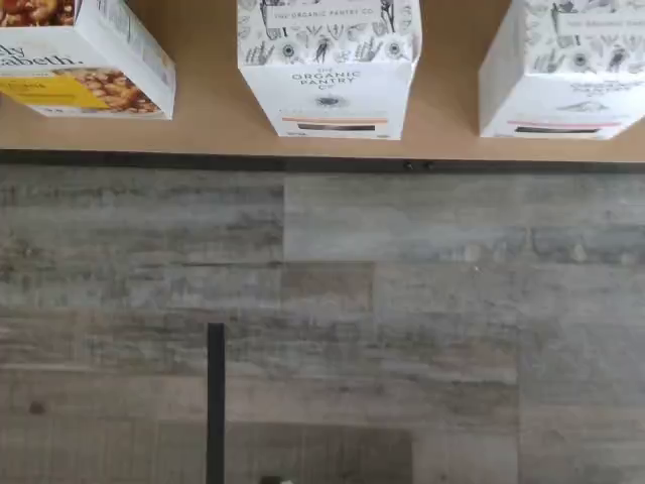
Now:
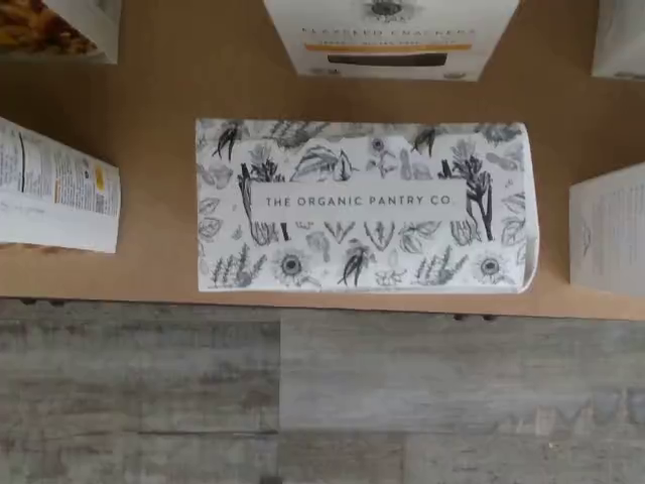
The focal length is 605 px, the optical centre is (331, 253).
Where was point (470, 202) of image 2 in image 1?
[382, 11]
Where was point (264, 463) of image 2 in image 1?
[272, 285]
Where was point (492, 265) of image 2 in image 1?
[395, 48]
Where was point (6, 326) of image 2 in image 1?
[87, 190]
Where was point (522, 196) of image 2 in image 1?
[409, 7]
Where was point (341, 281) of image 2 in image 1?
[315, 59]
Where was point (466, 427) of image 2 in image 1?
[416, 257]
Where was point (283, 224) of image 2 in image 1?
[284, 28]
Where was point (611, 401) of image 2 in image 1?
[519, 237]
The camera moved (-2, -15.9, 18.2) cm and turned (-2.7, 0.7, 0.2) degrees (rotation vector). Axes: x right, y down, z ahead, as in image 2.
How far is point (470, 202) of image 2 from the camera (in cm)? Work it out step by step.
Same point in image 1: (382, 11)
Lens distortion: small
Without the rotation = (382, 11) rotated by (2.7, -0.7, -0.2) degrees = (375, -23)
Disparity in y = -23 − 202 = -225 px
Pixels from centre = -23 − 253 = -276 px
Depth = (focal length × move down − pixels from centre × move ahead) / disparity = (605 × (-15.9) − (-276) × 18.2) / (-225) = (-9619.5 − (-5023.2)) / (-225) = -4596.3 / (-225) = 20.4 cm
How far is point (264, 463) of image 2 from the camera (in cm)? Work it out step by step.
Same point in image 1: (272, 285)
Lens distortion: small
Without the rotation = (272, 285) rotated by (2.7, -0.7, -0.2) degrees = (265, 257)
Disparity in y = 257 − 463 = -206 px
Pixels from centre = 257 − 253 = 4 px
Depth = (focal length × move down − pixels from centre × move ahead) / disparity = (605 × (-15.9) − 4 × 18.2) / (-206) = (-9619.5 − 72.8) / (-206) = -9692.3 / (-206) = 47.0 cm
